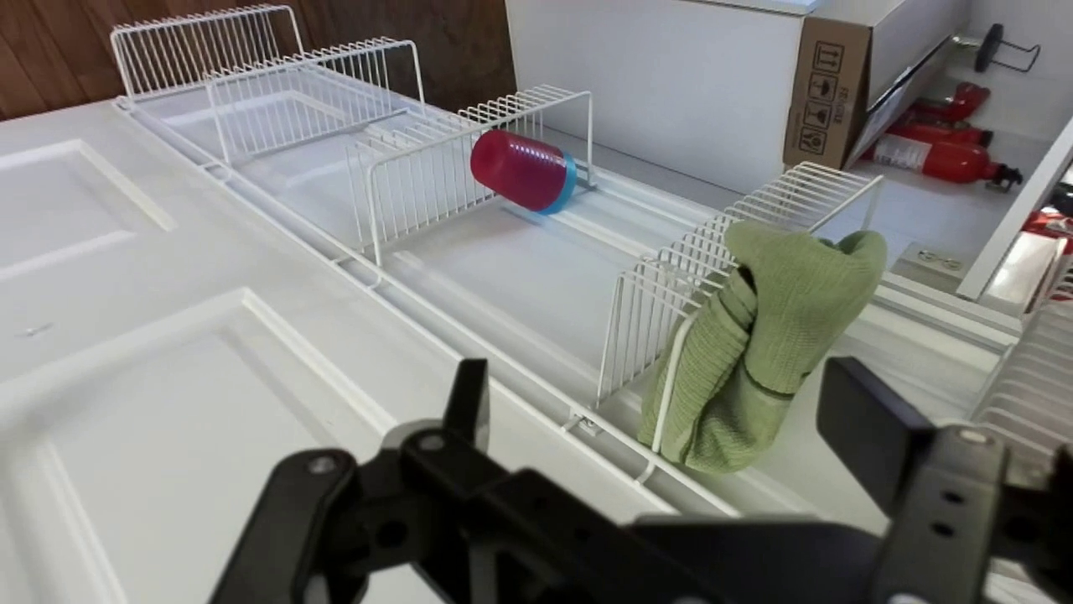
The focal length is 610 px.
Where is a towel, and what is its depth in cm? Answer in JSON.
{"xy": [791, 299], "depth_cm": 30.2}
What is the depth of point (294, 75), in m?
1.02
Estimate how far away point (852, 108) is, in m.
1.01
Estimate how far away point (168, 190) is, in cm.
73.9
